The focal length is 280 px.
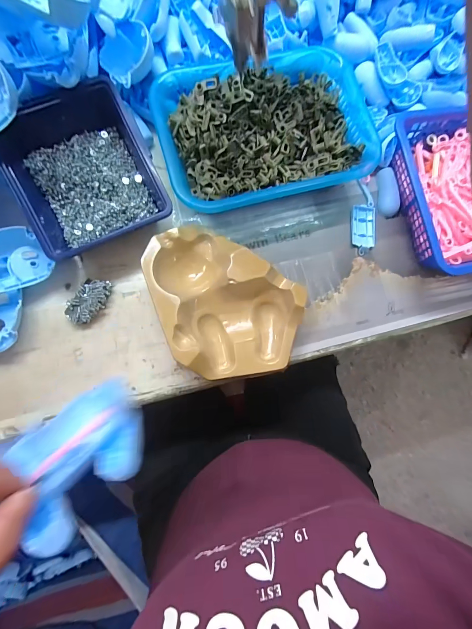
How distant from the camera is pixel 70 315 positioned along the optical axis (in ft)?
1.081

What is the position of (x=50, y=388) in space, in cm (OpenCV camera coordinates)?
(-21.3, 8.5, 32.5)

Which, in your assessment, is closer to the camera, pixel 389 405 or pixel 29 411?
pixel 29 411

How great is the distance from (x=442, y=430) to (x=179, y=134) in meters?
1.302

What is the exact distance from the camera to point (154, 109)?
321 millimetres

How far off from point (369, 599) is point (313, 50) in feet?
1.784

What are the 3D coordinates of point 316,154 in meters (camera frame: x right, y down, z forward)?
(0.102, -0.204, 0.361)

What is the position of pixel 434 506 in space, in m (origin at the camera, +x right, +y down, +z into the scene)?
(0.679, 0.658, 0.968)

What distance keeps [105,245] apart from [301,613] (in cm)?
39.2

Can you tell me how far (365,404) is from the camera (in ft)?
3.370

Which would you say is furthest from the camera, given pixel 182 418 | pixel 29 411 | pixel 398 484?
pixel 398 484

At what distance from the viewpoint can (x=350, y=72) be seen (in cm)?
36.1

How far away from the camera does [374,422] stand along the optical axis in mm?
1027

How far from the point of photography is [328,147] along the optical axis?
35.8cm

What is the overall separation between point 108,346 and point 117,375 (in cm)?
3.6

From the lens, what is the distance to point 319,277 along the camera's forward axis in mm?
375

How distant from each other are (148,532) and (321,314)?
1.313 feet

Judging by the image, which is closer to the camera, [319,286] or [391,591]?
[391,591]

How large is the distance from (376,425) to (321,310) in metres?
0.872

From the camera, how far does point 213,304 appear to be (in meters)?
0.329

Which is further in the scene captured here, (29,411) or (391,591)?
(29,411)

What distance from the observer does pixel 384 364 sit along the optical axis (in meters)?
1.052

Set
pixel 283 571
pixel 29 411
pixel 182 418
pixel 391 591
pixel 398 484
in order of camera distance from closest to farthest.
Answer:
1. pixel 391 591
2. pixel 283 571
3. pixel 29 411
4. pixel 182 418
5. pixel 398 484
